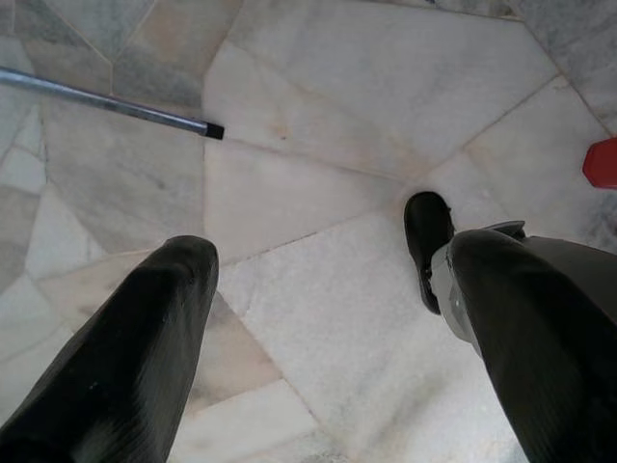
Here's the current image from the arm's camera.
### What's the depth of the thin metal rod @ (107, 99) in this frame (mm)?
655 mm

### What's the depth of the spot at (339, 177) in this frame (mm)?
625 mm

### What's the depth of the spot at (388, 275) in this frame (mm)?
637 mm

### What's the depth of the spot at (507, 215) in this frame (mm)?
604 mm

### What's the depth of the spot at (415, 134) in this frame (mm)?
604 mm

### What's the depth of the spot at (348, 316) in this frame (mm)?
655 mm

